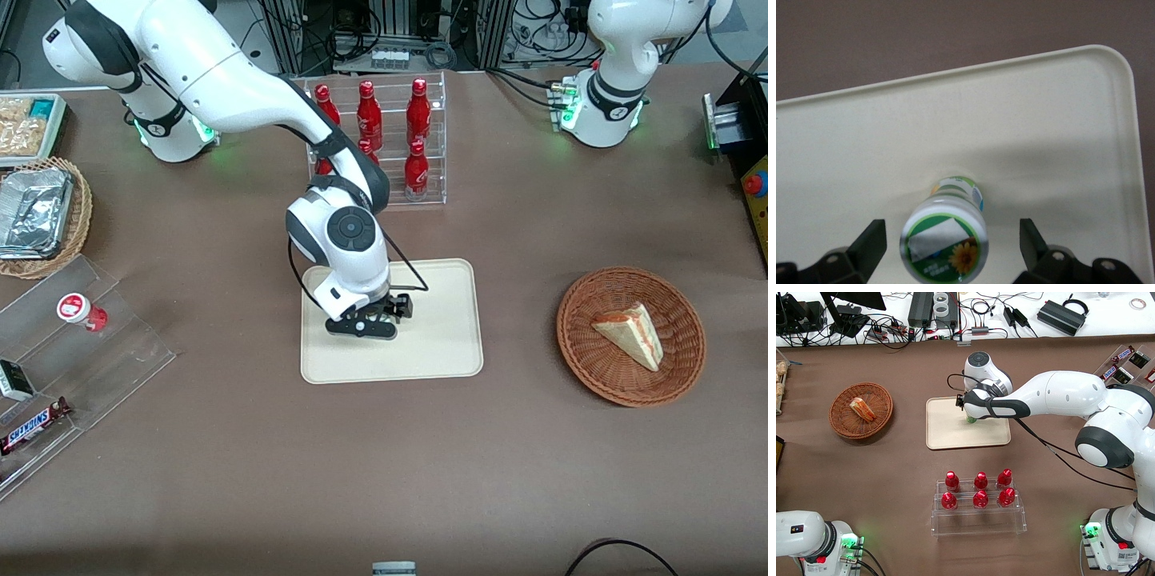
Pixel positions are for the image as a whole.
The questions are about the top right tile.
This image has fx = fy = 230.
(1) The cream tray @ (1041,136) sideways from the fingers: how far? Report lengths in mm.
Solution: Probably 78 millimeters to the right.
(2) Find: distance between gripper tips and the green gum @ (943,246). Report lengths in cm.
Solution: About 2.1 centimeters straight-line.
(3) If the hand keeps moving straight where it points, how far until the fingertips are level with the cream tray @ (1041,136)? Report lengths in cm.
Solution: That'd be 6.4 centimeters.
